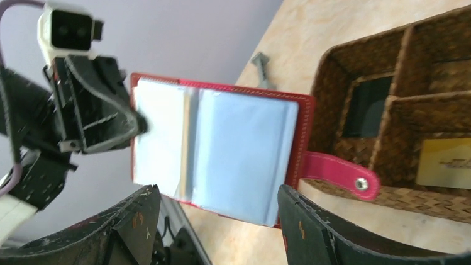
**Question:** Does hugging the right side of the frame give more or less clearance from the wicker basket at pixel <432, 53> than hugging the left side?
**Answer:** less

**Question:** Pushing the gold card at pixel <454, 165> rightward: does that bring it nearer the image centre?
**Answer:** no

